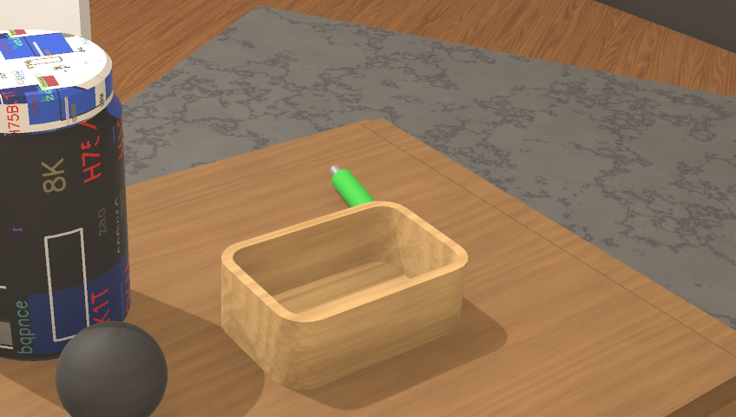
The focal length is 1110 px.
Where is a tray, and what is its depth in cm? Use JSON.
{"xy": [336, 276], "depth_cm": 50.1}
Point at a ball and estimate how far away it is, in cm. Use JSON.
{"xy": [111, 372], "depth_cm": 38.6}
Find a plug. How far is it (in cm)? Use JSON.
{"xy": [349, 187], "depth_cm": 55.8}
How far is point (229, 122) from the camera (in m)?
1.301
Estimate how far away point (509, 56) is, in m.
1.541
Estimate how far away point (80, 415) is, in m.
0.391
